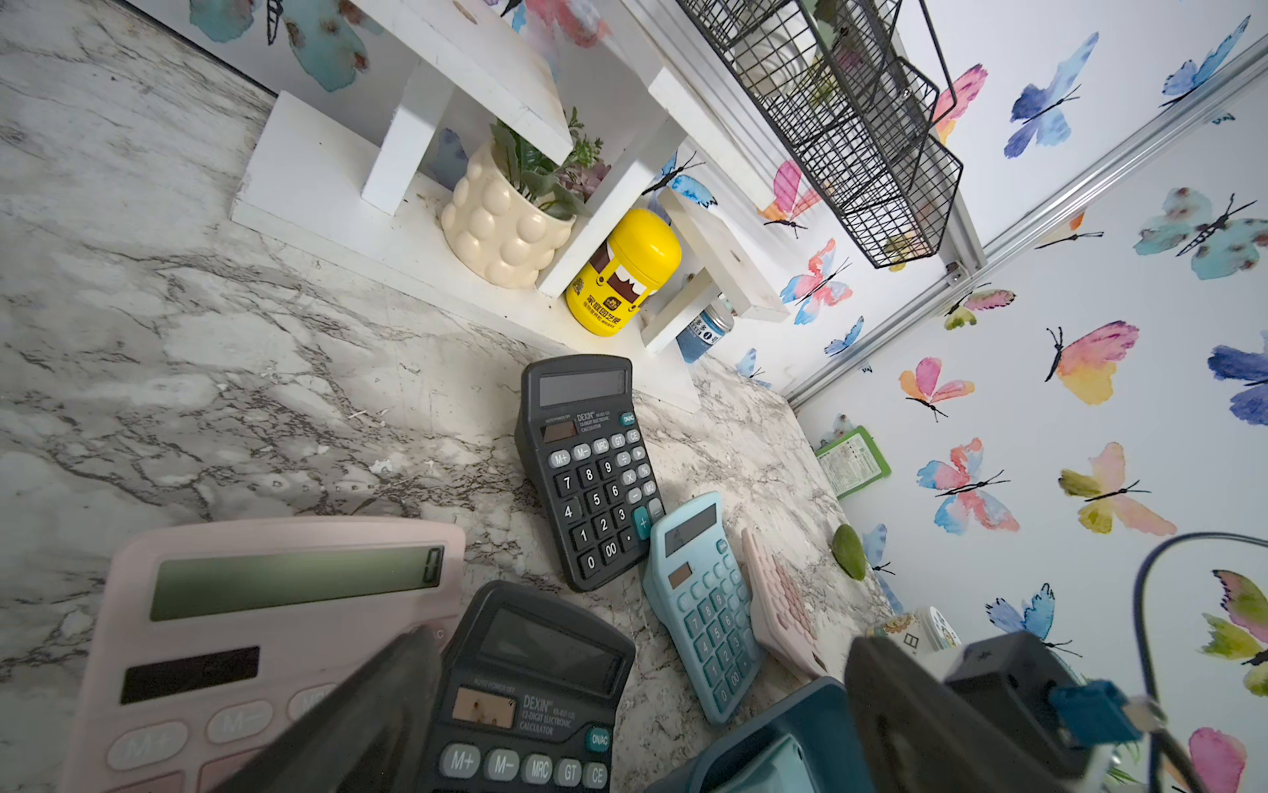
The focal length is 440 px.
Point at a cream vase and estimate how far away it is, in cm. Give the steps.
Location: (504, 238)
Opposite edges: (464, 263), (523, 197)
Size in pixels = √((523 - 464)² + (263 - 197)²) = 89 px
Actual size ≈ 7.7 cm
Depth = focal length · actual size / size in pixels = 440 · 7.7 / 89 = 38.1 cm
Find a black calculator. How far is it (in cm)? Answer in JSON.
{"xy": [578, 436], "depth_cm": 31.7}
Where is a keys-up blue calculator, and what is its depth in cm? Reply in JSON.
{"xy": [693, 582], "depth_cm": 36.2}
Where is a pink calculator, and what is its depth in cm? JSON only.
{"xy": [244, 609], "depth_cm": 16.3}
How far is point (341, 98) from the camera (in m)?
0.397
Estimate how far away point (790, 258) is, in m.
0.687
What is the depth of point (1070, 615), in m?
0.623
